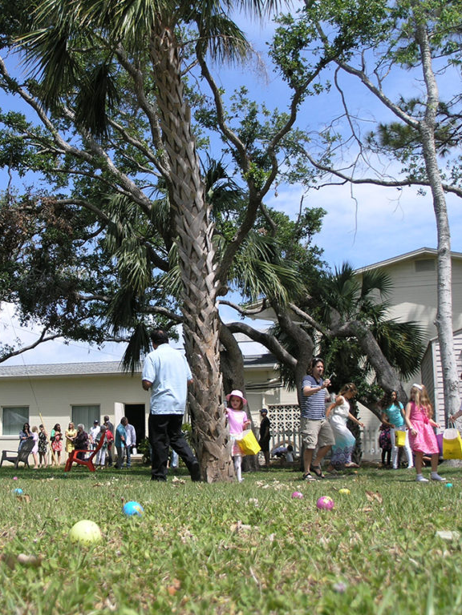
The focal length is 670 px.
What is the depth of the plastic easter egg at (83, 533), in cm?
293.4
